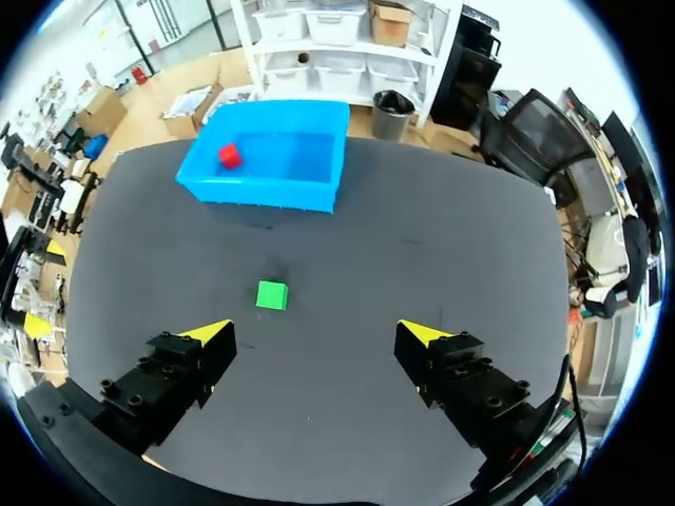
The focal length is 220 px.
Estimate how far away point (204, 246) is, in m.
0.291
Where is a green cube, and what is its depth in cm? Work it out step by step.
Position in the image: (272, 296)
Opposite edges: (256, 293), (288, 297)
Apparent span = sqrt((288 - 256)^2 + (297 - 293)^2) = 32 px
Physical span ≈ 3.6 cm
Depth = focal length * physical span / apparent span = 220 * 3.6 / 32 = 24.8 cm
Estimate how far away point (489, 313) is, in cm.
24.4
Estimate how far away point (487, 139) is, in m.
0.755
